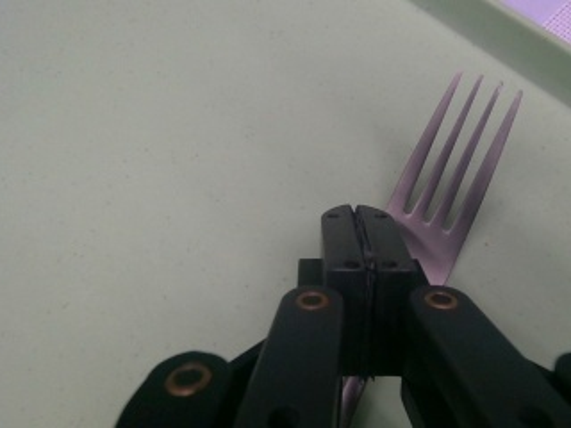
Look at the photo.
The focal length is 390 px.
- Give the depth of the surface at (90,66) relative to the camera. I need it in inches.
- 6.0 inches
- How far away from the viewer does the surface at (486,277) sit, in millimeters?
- 105 millimeters
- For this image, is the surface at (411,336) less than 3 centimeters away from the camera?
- no
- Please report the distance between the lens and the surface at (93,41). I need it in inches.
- 6.1 inches
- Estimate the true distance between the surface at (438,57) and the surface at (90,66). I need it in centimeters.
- 12.7 centimeters
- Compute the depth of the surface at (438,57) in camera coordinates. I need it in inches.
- 5.0 inches
